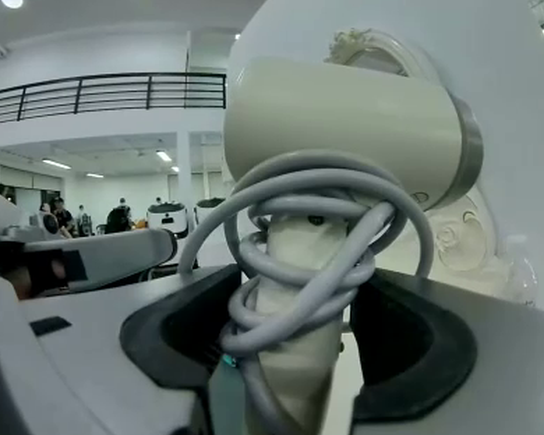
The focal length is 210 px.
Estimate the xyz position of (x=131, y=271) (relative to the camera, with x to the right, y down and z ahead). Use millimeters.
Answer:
(-94, 40, 135)

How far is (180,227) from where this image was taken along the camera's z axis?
2.79m

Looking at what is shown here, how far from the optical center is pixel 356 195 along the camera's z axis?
77mm

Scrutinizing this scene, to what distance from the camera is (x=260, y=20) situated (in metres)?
1.35

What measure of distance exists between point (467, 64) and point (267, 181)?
0.50 m

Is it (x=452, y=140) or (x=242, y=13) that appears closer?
(x=452, y=140)

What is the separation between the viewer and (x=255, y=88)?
0.251ft

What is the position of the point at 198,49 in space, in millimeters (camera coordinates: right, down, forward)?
(-1725, -3534, 3588)

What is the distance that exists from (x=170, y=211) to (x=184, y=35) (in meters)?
3.77

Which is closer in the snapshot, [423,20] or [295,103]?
[295,103]

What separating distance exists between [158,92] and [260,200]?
4352mm

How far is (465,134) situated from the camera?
0.07 metres

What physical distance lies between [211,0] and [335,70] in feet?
17.40

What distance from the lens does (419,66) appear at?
12.73 inches

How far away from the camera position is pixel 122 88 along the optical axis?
10.017ft

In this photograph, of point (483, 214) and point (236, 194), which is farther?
point (483, 214)

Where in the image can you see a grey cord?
(314,220)

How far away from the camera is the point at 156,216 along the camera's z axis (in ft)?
8.73
